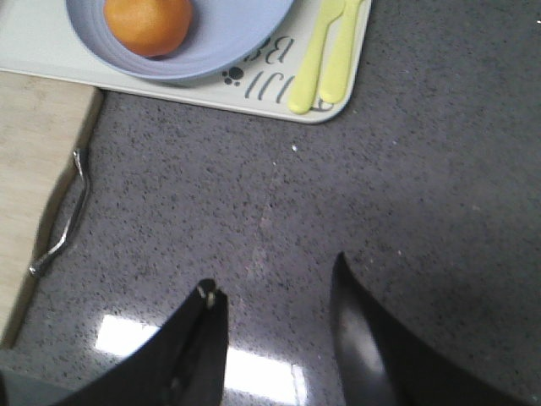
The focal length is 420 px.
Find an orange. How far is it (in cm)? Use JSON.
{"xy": [150, 27], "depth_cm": 34.6}
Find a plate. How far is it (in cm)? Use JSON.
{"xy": [228, 29], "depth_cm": 39.8}
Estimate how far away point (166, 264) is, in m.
0.347
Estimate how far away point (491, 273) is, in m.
0.315
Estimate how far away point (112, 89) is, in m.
0.388
